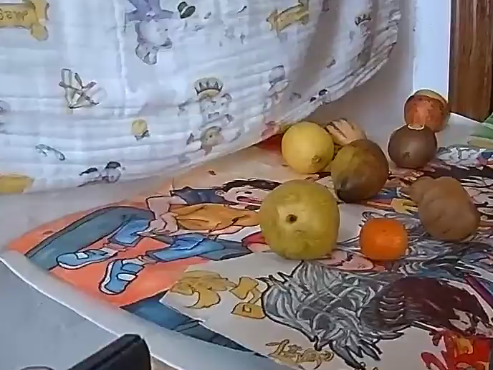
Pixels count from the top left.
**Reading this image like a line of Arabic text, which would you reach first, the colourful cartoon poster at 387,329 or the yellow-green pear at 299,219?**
the colourful cartoon poster

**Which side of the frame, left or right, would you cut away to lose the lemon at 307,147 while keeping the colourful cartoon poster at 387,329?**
left

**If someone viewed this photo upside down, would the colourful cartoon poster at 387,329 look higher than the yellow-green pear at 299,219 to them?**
yes

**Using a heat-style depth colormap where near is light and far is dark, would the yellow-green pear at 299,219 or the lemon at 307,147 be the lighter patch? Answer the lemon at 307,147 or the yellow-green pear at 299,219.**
the yellow-green pear

